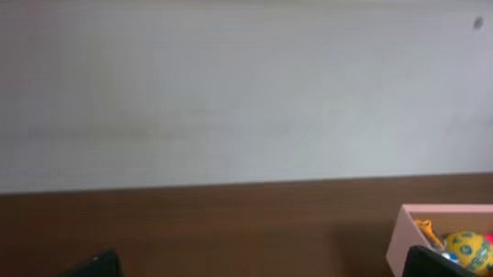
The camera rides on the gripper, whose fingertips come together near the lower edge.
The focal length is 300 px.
The approach depth from the fingertips to the ball @ 468,245 is about 247 mm.
To line the gripper up with the ball @ 468,245, it needs to move 283 mm right.
